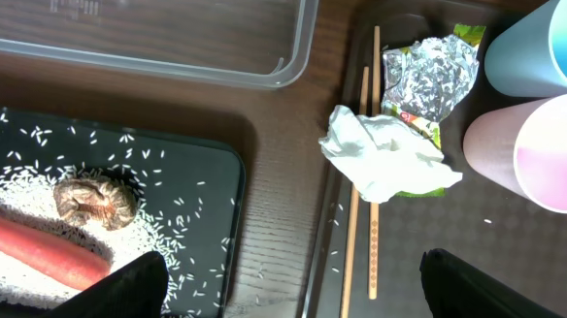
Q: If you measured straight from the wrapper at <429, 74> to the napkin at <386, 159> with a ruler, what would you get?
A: ~0.076 m
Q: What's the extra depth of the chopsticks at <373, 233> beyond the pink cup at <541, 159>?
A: ~0.053 m
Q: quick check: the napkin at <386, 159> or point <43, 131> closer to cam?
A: the napkin at <386, 159>
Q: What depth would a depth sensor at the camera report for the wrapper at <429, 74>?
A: ~0.243 m
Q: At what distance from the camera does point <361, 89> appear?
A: ~0.267 m
